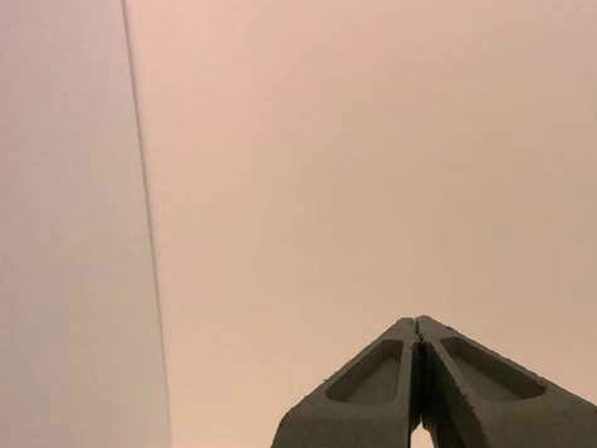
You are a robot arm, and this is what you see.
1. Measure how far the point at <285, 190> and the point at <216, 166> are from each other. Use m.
About 0.073 meters
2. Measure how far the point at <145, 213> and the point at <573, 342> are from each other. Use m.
About 0.482 meters
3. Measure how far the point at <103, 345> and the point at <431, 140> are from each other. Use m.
About 0.365 meters
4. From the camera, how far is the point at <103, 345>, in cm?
About 52.7 centimeters
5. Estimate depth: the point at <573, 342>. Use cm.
About 55.9 centimeters
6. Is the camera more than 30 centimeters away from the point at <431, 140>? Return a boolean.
True
